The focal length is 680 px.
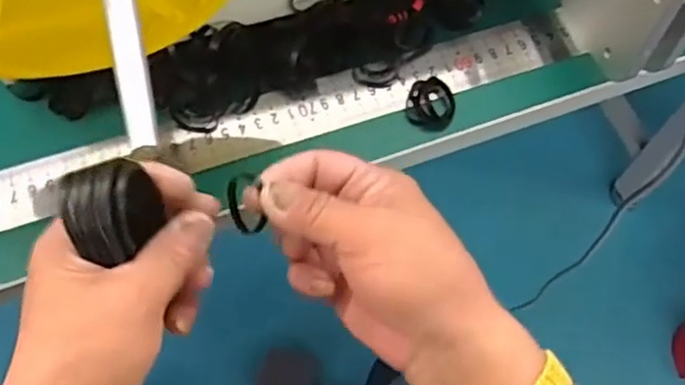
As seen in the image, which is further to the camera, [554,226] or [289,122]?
[554,226]

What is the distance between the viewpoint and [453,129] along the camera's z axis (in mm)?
397

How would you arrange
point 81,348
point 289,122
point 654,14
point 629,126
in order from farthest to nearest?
point 629,126 → point 289,122 → point 654,14 → point 81,348

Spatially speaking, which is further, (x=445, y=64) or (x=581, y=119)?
(x=581, y=119)

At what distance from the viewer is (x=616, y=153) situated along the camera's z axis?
3.447 feet

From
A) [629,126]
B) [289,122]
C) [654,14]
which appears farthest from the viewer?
[629,126]

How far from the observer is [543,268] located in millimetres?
1096

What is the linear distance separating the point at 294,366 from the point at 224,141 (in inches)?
29.21

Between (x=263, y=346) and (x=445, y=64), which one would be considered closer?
(x=445, y=64)

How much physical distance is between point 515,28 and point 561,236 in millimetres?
726

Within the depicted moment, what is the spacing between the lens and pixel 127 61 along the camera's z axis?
0.21 meters

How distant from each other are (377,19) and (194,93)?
120 millimetres

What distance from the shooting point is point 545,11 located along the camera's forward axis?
442 mm

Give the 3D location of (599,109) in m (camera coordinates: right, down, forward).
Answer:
(0.397, -0.128, 1.046)

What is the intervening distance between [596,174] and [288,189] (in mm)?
889

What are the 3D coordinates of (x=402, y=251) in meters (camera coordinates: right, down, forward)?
(0.023, 0.023, 0.258)

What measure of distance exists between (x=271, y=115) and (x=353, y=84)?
0.05 m

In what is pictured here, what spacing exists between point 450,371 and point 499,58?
215mm

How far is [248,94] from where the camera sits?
40.3cm

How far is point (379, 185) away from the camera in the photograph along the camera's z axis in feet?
0.97

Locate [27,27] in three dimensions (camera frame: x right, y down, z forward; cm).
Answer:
(-14.0, -7.3, 30.1)

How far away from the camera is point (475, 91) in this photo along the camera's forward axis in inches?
15.97

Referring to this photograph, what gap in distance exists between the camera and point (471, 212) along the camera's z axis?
1.14m
